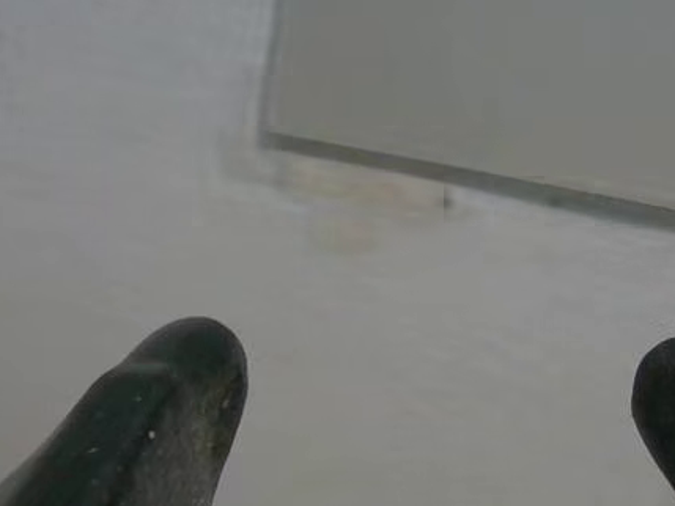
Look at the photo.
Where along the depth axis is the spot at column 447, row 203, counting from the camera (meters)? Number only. 0.313
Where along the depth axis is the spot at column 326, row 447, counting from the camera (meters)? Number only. 0.372
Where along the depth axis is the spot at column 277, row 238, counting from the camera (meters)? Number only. 0.330
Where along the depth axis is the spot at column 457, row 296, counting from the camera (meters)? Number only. 0.330
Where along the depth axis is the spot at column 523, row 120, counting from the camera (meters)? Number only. 0.292
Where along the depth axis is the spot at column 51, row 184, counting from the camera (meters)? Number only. 0.335
